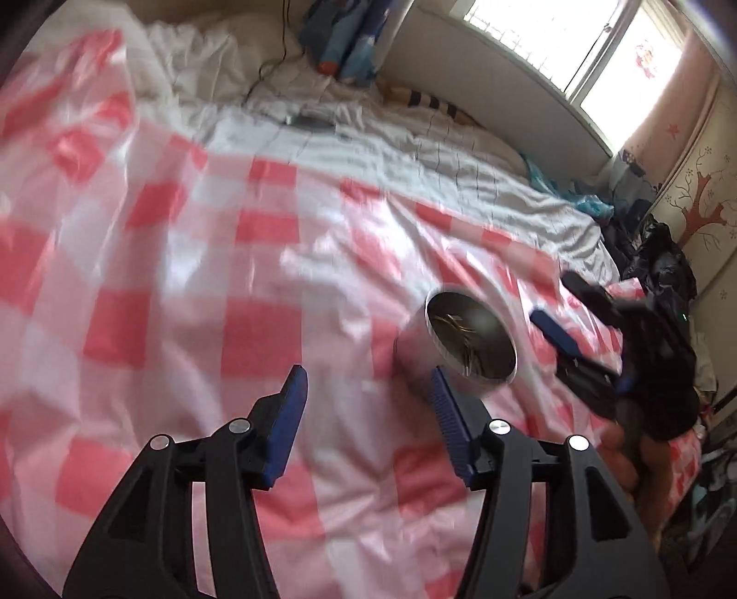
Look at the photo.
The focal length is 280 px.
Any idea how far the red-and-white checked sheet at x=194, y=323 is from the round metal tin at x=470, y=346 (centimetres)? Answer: That's roughly 24 centimetres.
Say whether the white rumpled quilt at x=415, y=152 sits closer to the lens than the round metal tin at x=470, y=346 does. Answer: No.
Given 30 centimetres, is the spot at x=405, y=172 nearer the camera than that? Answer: No.
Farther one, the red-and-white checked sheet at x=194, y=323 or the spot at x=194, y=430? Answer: I think the red-and-white checked sheet at x=194, y=323.
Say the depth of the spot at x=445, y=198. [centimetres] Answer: The spot at x=445, y=198 sits about 47 centimetres away.
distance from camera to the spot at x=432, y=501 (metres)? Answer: Around 0.16 metres.
